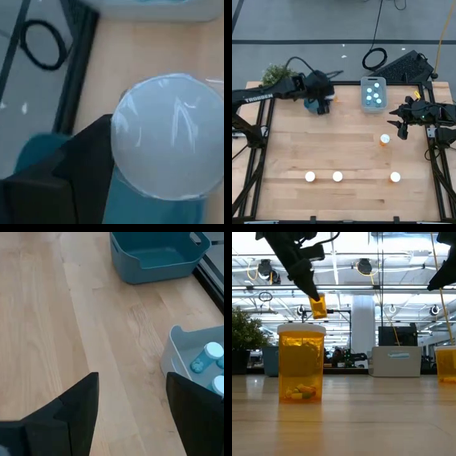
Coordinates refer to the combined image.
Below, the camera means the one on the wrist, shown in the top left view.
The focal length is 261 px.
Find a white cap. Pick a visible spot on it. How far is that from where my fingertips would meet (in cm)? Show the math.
Where the fingertips would meet: at (171, 127), depth ≈ 11.0 cm
White cap: at (173, 145), depth ≈ 9.0 cm
Ahead = object depth − fingertip depth = 9.0 − 11.0 = -2.0 cm
Right of the fingertips ≈ -0.1 cm
Down from the fingertips ≈ 0.3 cm
Total distance = √(ahead² + right² + down²) = √((-2.0)² + (-0.1)² + 0.3²) = 2.0 cm
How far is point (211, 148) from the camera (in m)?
0.09
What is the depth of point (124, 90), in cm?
34.7
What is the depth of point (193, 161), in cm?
8.9
